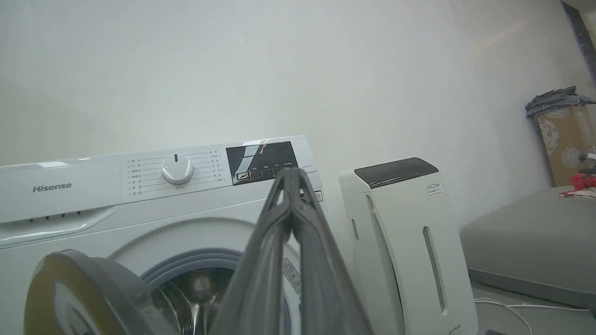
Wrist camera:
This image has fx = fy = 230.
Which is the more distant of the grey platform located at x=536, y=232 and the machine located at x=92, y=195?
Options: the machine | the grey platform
the grey platform
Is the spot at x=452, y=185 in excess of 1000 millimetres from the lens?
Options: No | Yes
Yes
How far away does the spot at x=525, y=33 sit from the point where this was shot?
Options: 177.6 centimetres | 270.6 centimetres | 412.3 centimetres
177.6 centimetres
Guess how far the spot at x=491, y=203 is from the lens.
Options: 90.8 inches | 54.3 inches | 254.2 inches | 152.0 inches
54.3 inches
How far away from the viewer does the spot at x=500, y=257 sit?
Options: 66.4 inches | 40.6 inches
40.6 inches
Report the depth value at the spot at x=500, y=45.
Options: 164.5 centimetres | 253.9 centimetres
164.5 centimetres
